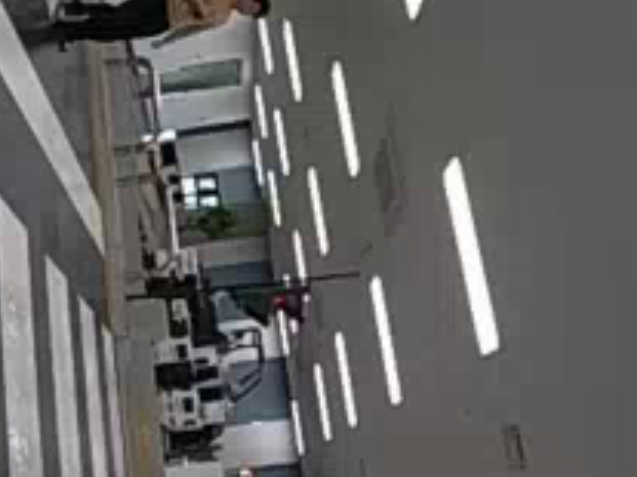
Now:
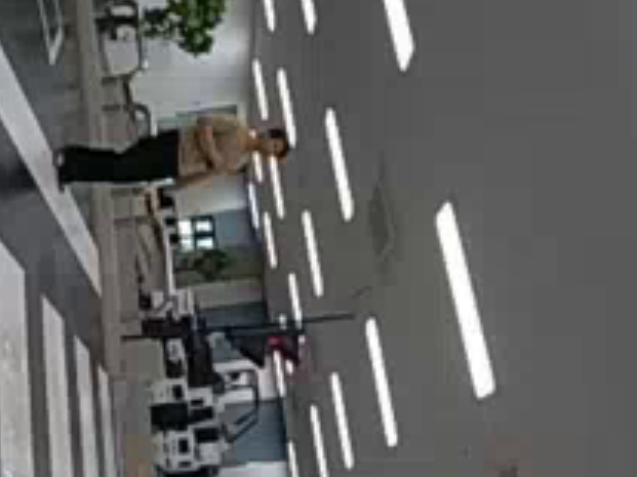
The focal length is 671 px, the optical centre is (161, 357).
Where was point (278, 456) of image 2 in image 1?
[282, 415]
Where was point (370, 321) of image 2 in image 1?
[375, 279]
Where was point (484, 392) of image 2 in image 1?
[488, 349]
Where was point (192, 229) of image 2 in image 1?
[195, 187]
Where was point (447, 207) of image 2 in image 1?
[455, 162]
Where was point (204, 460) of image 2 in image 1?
[208, 418]
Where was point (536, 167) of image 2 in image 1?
[547, 120]
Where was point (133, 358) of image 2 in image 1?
[138, 318]
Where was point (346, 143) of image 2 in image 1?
[352, 95]
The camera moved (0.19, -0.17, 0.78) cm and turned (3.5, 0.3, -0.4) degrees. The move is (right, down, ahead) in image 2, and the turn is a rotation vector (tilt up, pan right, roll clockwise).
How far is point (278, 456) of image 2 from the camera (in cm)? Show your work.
Same point in image 1: (282, 415)
Lens distortion: small
Corrected for the turn = (282, 415) rotated by (-3.5, -0.3, 0.4) degrees = (279, 457)
Disparity in x = 279 - 278 = 1 px, too small to triangulate
Estimated depth ≈ 1270.6 cm
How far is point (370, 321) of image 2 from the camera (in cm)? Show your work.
Same point in image 1: (375, 279)
Lens distortion: small
Corrected for the turn = (375, 279) rotated by (-3.5, -0.3, 0.4) degrees = (370, 322)
Disparity in y = 322 - 321 = 1 px, too small to triangulate
Estimated depth ≈ 664.7 cm
